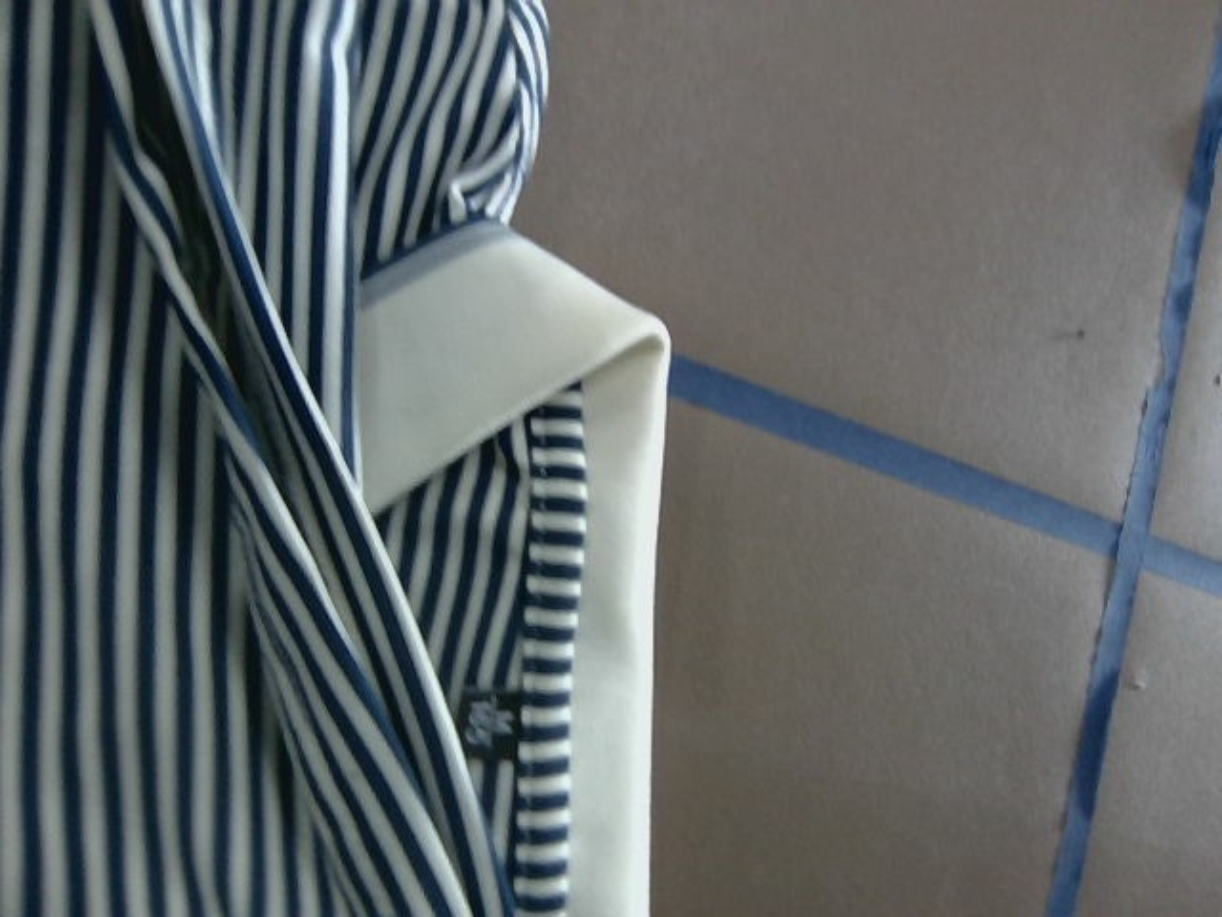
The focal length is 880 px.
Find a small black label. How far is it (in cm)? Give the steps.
Location: (489, 715)
Endpoints: (486, 759), (490, 690)
Size in pixels = sqrt((490 - 486)^2 + (759 - 690)^2) = 69 px
Physical size: about 1.3 cm
Depth = focal length * physical size / size in pixels = 880 * 1.3 / 69 = 16.6 cm
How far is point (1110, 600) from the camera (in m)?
0.25
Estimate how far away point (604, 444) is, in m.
0.19
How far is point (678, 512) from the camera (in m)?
0.20
